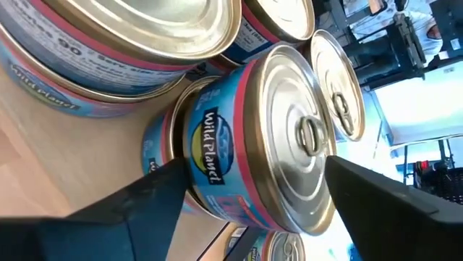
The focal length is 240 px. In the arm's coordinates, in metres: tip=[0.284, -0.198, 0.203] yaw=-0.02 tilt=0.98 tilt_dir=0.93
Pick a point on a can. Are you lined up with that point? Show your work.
Can: at (257, 148)
Going straight down, the gripper lands at: (254, 171)
Gap right in the picture ≈ -0.016 m
Gap up in the picture ≈ 0.004 m
Picture right, in the arm's axes = (cos(yaw), sin(yaw)) = (cos(-0.02), sin(-0.02)) = (1.000, -0.020)
Picture up, in the arm's axes = (-sin(yaw), cos(yaw)) = (0.020, 1.000)
Move = gap right * picture right + gap up * picture up = -0.016 * (1.000, -0.020) + 0.004 * (0.020, 1.000) = (-0.016, 0.004) m
Goal = tip + move = (0.284, -0.198) + (-0.016, 0.004) = (0.268, -0.194) m
Length of the move = sqrt((-0.016)^2 + 0.004^2) = 0.016 m
Lined up (within 0.02 m)? 0.016 < 0.02, so yes
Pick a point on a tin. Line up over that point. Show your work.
Tin: at (277, 21)
Going straight down, the gripper lands at: (254, 171)
Gap right in the picture ≈ 0.010 m
Gap up in the picture ≈ 0.088 m
Picture right, in the arm's axes = (cos(yaw), sin(yaw)) = (cos(-0.02), sin(-0.02)) = (1.000, -0.020)
Picture up, in the arm's axes = (-sin(yaw), cos(yaw)) = (0.020, 1.000)
Move = gap right * picture right + gap up * picture up = 0.010 * (1.000, -0.020) + 0.088 * (0.020, 1.000) = (0.012, 0.088) m
Goal = tip + move = (0.284, -0.198) + (0.012, 0.088) = (0.296, -0.110) m
Length of the move = sqrt(0.012^2 + 0.088^2) = 0.089 m
Lined up before moving (within 0.02 m)? 0.089 >= 0.02, so no
